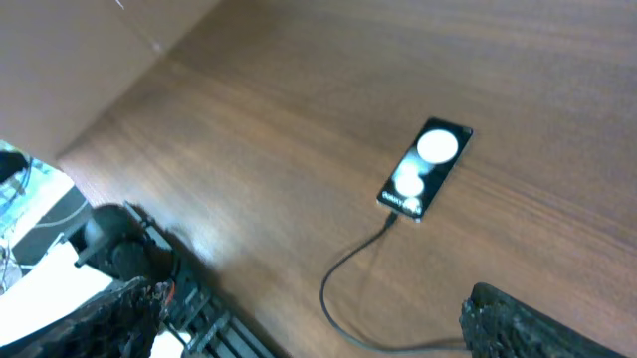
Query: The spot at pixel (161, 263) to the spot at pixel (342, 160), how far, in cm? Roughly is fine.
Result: They're about 31 cm apart.
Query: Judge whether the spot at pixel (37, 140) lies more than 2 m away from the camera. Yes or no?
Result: no
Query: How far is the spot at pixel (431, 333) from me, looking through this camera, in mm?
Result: 363 mm or so.
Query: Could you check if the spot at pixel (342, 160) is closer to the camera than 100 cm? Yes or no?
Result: yes
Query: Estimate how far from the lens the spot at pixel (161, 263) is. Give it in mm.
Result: Close to 446 mm.
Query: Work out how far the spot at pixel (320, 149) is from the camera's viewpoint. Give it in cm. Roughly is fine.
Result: Its depth is about 55 cm.
